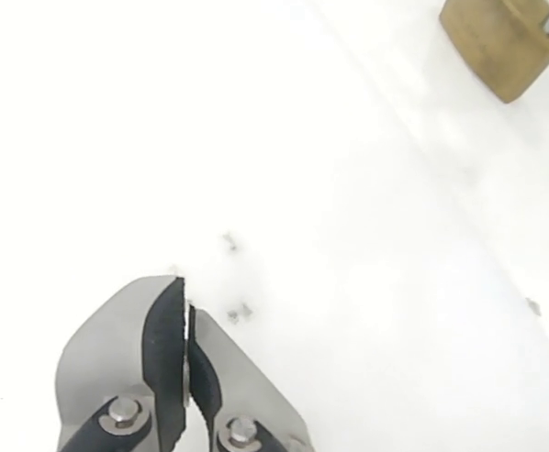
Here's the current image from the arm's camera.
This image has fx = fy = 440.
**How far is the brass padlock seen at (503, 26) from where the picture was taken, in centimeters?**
17.1 centimeters

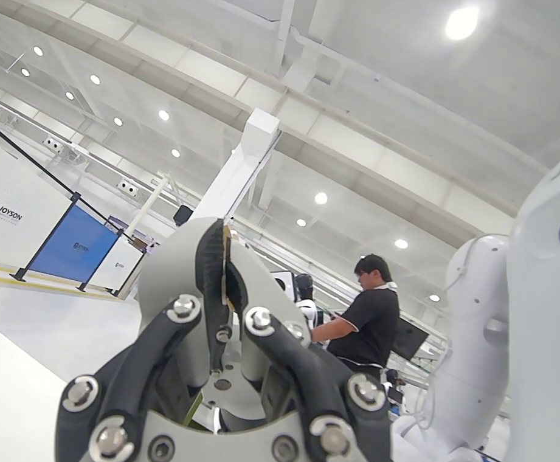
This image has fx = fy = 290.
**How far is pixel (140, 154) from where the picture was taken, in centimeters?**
604.9 centimeters

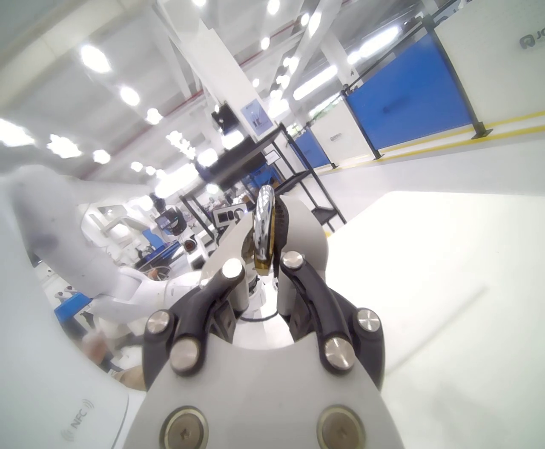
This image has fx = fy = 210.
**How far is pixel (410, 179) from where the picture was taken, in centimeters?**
208.1 centimeters

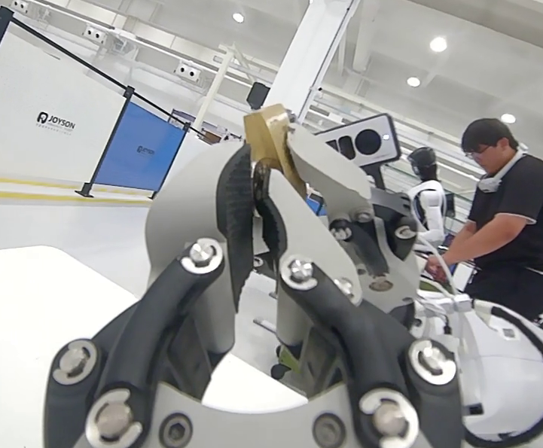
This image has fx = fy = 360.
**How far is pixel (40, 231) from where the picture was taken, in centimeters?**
220.8 centimeters

